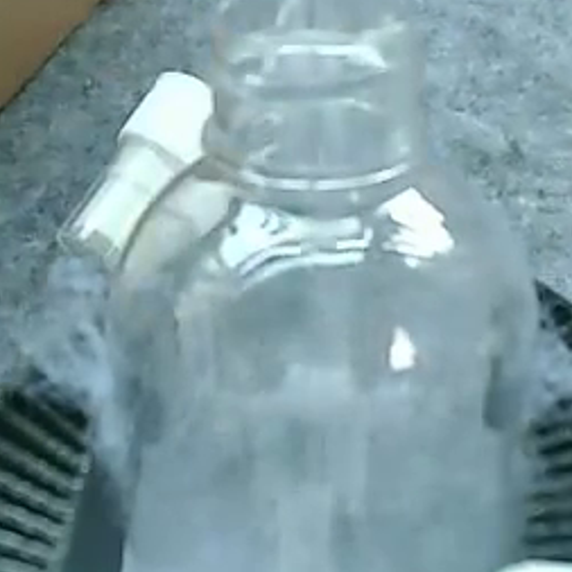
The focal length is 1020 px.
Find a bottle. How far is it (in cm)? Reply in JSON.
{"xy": [322, 347], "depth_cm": 9.1}
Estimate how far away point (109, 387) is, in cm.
10.4
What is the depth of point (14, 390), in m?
0.106
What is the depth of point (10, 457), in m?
0.100
